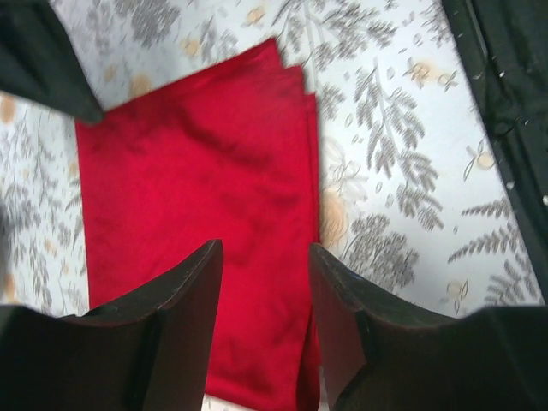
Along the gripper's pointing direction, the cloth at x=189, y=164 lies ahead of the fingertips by 0.12 m.
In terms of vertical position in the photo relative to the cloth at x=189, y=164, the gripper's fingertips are further down.
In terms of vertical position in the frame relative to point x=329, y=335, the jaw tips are further up.
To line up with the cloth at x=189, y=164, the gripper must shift left.
